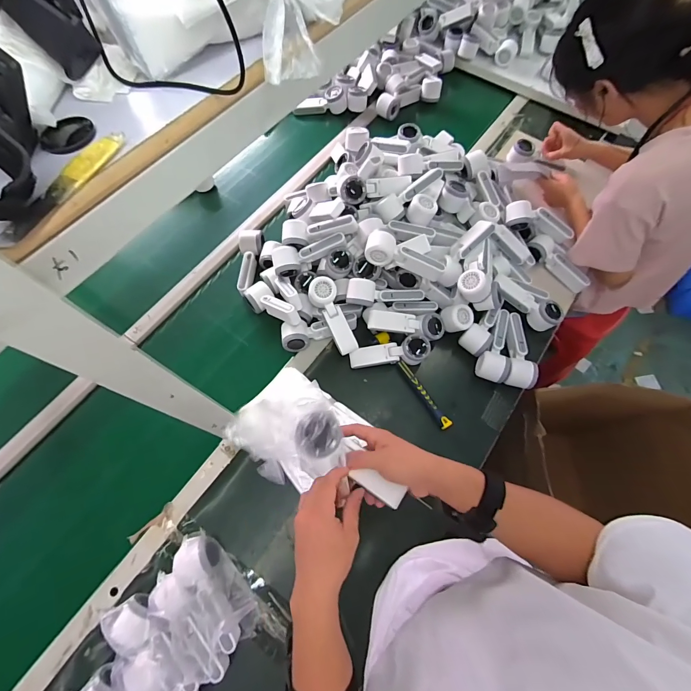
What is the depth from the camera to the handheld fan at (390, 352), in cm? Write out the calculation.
Edges: (349, 354), (431, 349)
Real span parallel to the image plane ≈ 17.5 cm
Span in pixels = √((431 - 349)² + (354 - 349)²) = 82 px
Focal length ≈ 350 px
Depth = focal length × real span / span in pixels = 350 × 17.5 / 82 = 74.7 cm
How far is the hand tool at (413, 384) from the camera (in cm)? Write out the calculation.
Edges: (378, 332), (449, 428)
Real span parallel to the image plane ≈ 25.3 cm
Span in pixels = √((449 - 378)² + (428 - 332)²) = 119 px
Depth = focal length × real span / span in pixels = 350 × 25.3 / 119 = 74.4 cm
